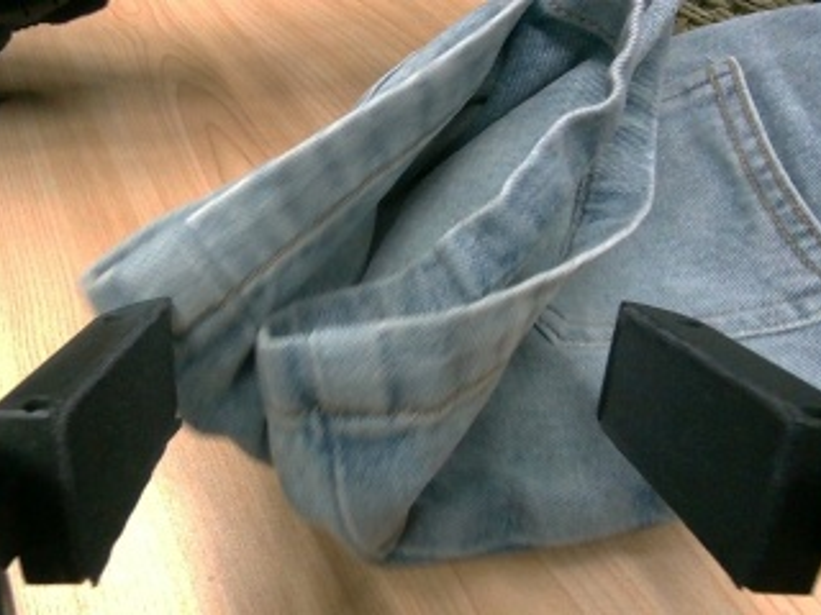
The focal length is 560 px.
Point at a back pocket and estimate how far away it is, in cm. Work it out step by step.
Pixel: (732, 260)
Edges: (543, 332), (788, 182)
Apparent span = √((788 - 543)² + (332 - 182)²) = 287 px
True span ≈ 9.7 cm
Distance = focal length · true span / apparent span = 560 · 9.7 / 287 = 18.9 cm
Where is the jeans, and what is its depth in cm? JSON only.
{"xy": [411, 365], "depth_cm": 9.0}
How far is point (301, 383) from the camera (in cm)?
9.3
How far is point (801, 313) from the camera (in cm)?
17.1
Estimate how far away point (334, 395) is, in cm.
9.3
